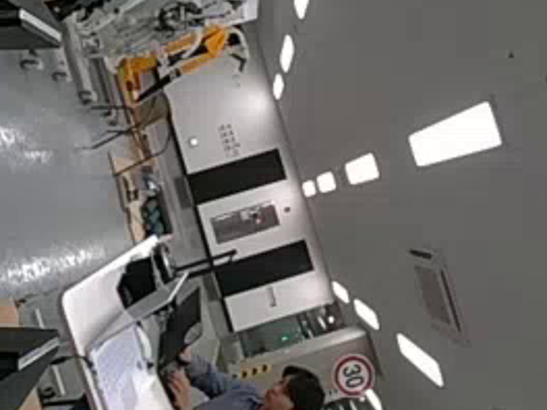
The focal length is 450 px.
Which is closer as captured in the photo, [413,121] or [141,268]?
[141,268]

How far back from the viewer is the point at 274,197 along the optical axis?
368.28 inches

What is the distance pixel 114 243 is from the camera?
13.074 ft

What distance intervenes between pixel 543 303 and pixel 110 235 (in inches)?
130.44

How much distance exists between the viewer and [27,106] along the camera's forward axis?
304.9 centimetres

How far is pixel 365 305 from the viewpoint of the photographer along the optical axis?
24.279 feet

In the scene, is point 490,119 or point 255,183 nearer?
point 490,119

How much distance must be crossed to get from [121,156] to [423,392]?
4.708 meters

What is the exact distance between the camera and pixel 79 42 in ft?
14.184

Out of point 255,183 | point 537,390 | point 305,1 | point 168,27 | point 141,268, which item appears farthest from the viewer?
point 255,183

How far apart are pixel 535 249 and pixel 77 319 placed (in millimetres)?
2613

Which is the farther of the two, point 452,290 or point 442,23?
point 452,290

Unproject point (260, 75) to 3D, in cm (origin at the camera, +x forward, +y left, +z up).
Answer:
(912.1, 28.1, 266.7)

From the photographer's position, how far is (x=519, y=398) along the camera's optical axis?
11.382 feet

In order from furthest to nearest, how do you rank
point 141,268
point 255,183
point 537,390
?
point 255,183
point 537,390
point 141,268

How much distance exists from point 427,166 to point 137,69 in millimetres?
4347

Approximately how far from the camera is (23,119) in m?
2.933

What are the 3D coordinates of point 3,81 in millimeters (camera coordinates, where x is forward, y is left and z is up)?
(2802, 1736, 793)

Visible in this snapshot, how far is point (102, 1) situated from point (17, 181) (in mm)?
1321

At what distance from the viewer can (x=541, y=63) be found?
7.221 feet

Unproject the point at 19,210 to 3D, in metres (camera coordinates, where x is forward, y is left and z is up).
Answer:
(2.571, 1.475, -0.030)

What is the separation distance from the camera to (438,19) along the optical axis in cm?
293.2

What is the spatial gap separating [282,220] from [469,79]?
675.0cm
